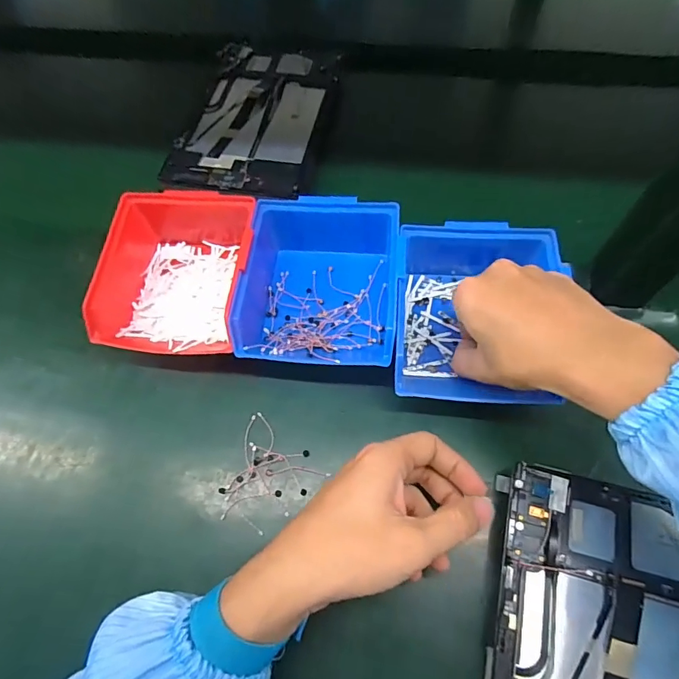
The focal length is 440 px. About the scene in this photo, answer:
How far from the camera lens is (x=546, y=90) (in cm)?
72.6

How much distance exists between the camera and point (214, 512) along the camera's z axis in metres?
0.33

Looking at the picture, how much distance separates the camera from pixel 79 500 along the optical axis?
1.106 ft

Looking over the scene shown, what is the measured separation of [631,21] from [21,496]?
3.483ft

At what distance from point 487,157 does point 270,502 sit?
1007 mm

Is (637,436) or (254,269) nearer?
(637,436)

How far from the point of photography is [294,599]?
213 mm

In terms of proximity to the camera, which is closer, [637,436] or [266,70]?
[637,436]

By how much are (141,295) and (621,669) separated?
1.432ft

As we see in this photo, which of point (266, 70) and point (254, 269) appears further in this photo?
point (266, 70)

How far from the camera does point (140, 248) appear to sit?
40.2cm

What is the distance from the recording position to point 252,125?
488 millimetres

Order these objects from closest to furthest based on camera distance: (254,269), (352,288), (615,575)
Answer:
(615,575) < (254,269) < (352,288)

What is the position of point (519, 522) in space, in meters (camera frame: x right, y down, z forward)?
(0.119, 0.121, 0.292)

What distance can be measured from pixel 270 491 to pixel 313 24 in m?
1.27

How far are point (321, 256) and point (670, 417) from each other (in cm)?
29.3

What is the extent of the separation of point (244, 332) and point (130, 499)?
156 mm

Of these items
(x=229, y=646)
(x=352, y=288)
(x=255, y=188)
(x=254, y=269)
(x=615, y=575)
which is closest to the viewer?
(x=229, y=646)

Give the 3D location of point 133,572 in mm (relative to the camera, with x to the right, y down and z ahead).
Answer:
(-149, 168, 319)

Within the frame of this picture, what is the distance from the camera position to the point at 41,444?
1.169 ft

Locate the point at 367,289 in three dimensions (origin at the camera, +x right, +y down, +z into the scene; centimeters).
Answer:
(2.5, -4.5, 39.5)

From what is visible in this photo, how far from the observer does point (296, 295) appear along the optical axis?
399mm

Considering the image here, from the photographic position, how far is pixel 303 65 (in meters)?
0.53
